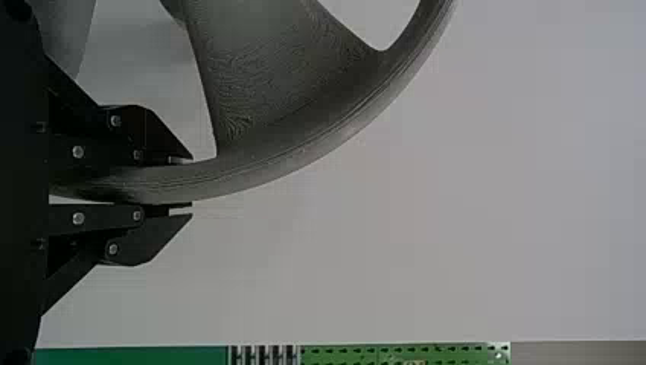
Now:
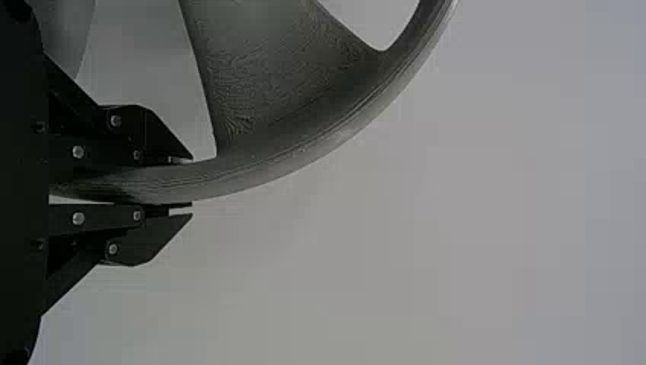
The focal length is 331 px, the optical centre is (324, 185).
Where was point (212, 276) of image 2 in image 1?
[214, 259]
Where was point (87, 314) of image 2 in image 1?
[105, 297]
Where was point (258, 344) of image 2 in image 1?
[256, 316]
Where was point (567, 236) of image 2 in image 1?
[518, 212]
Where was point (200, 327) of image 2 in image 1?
[205, 304]
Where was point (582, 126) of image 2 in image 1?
[526, 118]
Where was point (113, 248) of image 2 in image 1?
on the gripper
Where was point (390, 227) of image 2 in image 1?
[366, 210]
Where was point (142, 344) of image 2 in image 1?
[155, 321]
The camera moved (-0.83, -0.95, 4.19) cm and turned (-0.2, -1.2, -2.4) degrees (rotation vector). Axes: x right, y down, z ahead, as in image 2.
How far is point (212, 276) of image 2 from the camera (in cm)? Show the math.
Match in image 1: (214, 259)
Lens distortion: small
Without the rotation = (214, 259) rotated by (0.2, 1.2, 2.4) degrees = (219, 253)
Shift in y = 253 - 276 = -23 px
Pixels from centre = 253 - 185 = 68 px
Depth = (focal length * move down - pixels from centre * move ahead) / shift = (331 * (-0.95) - 68 * 4.19) / (-23) = (-314.45 - 284.92) / (-23) = -599.37 / (-23) = 26.1 cm
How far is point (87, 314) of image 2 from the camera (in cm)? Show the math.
Match in image 1: (105, 297)
Lens distortion: small
Without the rotation = (105, 297) rotated by (0.2, 1.2, 2.4) degrees = (111, 285)
Shift in y = 285 - 314 = -29 px
Pixels from centre = 285 - 185 = 100 px
Depth = (focal length * move down - pixels from centre * move ahead) / shift = (331 * (-0.95) - 100 * 4.19) / (-29) = (-314.45 - 419) / (-29) = -733.45 / (-29) = 25.3 cm
